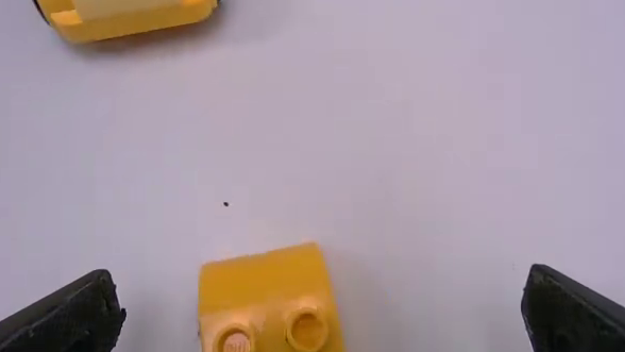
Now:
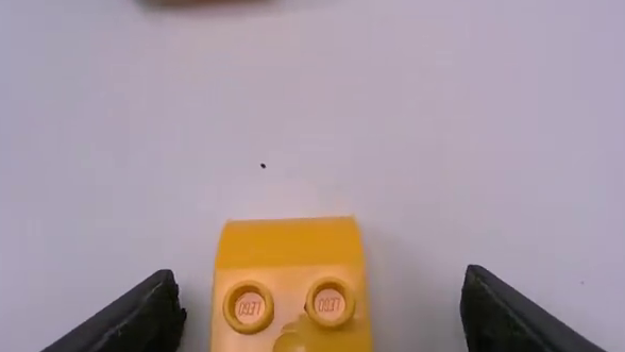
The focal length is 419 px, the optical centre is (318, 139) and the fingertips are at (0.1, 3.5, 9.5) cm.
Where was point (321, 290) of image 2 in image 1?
[298, 321]
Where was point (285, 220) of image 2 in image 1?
[256, 257]
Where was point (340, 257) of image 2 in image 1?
[310, 285]
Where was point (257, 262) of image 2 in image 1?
[237, 302]
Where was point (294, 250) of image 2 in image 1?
[269, 287]
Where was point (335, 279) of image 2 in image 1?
[309, 308]
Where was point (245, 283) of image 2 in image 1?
[230, 326]
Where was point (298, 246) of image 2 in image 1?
[272, 282]
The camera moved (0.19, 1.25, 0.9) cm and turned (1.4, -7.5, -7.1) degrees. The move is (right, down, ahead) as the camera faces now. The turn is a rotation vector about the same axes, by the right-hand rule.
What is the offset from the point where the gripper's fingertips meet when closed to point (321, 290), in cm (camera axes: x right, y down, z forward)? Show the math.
Match in image 1: (298, 321)
Lens distortion: small
With the camera's turn undone = (298, 321) rotated by (-1.4, 7.5, 7.1) degrees = (330, 333)
Shift in y = 333 - 290 = 43 px
Pixels from centre = 333 - 139 = 194 px
Depth = (focal length · move down - pixels from centre · move ahead) / shift = (419 · 1.25 - 194 · 0.9) / 43 = (523.75 - 174.6) / 43 = 349.15 / 43 = 8.1 cm
Right of the camera = (x - centre x) · depth / focal length = (321 - 318) · 8.1 / 419 = 0.1 cm
Down from the camera = (y - centre y) · depth / focal length = (290 - 139) · 8.1 / 419 = 2.9 cm
From the fingertips = (right, down, depth) - fingertips = (0.1, 2.9, 8.1) - (0.1, 3.5, 9.5) = (0.0, -0.6, -1.4) cm
Would the fingertips close on that exact spot? maybe
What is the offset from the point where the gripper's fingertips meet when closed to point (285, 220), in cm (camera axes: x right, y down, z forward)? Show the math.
Match in image 1: (256, 257)
Lens distortion: small
With the camera's turn undone = (256, 257) rotated by (-1.4, 7.5, 7.1) degrees = (296, 261)
Shift in y = 261 - 220 = 41 px
Pixels from centre = 261 - 139 = 122 px
Depth = (focal length · move down - pixels from centre · move ahead) / shift = (419 · 1.25 - 122 · 0.9) / 41 = (523.75 - 109.8) / 41 = 413.95 / 41 = 10.1 cm
Right of the camera = (x - centre x) · depth / focal length = (285 - 318) · 10.1 / 419 = -0.8 cm
Down from the camera = (y - centre y) · depth / focal length = (220 - 139) · 10.1 / 419 = 2.0 cm
From the fingertips = (right, down, depth) - fingertips = (-0.8, 2.0, 10.1) - (0.1, 3.5, 9.5) = (-0.9, -1.5, 0.6) cm
Would the fingertips close on that exact spot? maybe
